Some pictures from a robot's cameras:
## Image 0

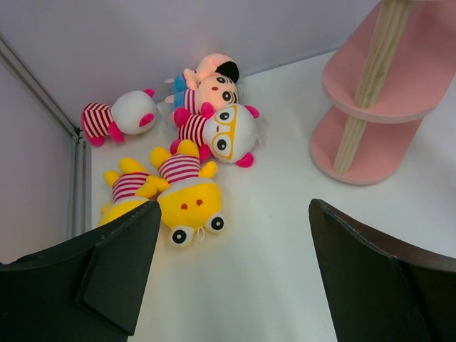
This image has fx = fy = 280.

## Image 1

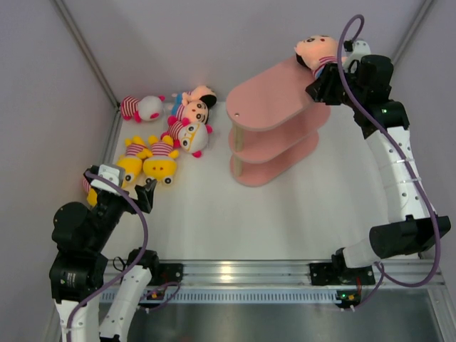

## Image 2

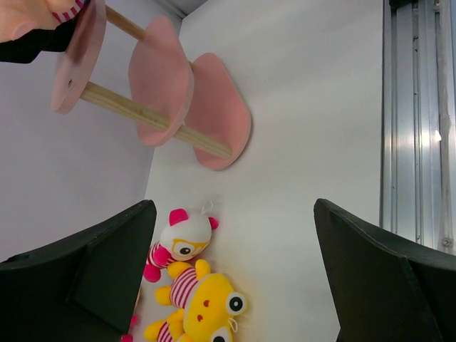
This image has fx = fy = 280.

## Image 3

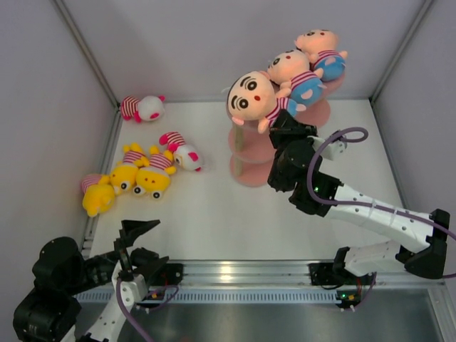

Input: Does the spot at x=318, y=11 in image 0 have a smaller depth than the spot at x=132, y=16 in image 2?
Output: Yes.
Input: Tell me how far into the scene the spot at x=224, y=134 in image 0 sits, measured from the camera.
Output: 56.3 centimetres.
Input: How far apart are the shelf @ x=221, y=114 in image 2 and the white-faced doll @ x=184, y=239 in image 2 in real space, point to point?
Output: 31.4 centimetres.
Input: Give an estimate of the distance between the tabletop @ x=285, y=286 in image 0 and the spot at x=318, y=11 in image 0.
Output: 67.6 centimetres.
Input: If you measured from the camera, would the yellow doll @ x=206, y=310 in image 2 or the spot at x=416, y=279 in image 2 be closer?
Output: The spot at x=416, y=279 in image 2.
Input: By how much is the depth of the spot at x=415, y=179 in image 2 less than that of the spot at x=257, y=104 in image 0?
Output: 33.3 centimetres.
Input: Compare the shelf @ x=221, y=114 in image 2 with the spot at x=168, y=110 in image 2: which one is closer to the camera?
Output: The spot at x=168, y=110 in image 2.
